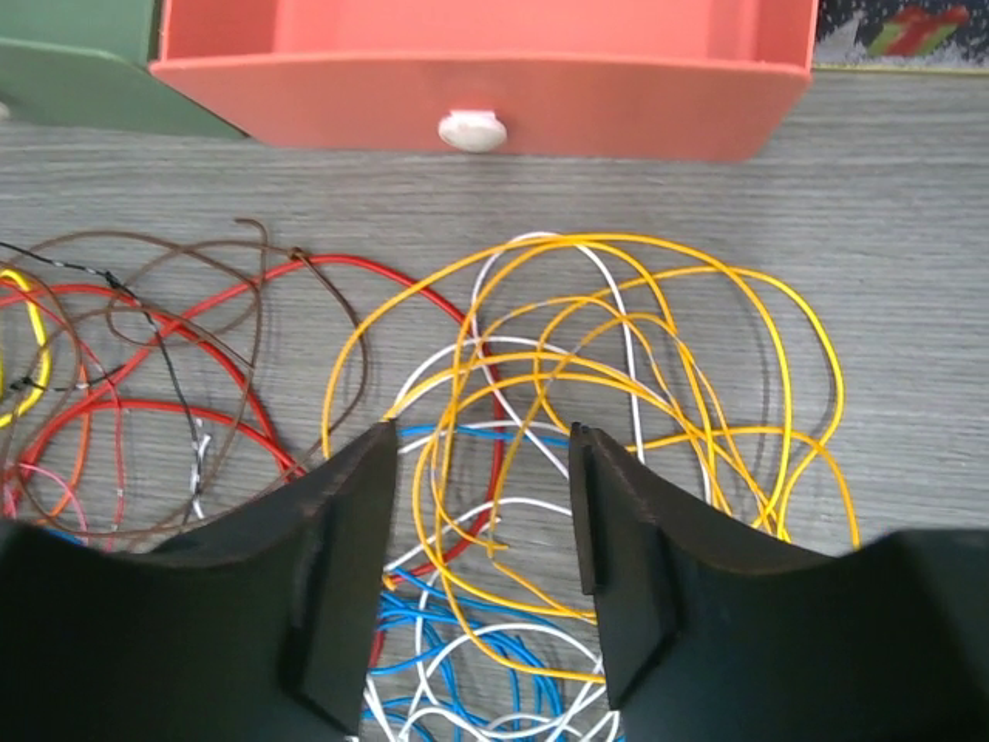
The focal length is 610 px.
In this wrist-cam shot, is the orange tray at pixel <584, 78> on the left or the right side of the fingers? right
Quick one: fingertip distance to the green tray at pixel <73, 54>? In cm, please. 16.9 cm
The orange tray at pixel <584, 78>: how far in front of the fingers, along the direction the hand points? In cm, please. 8.0 cm
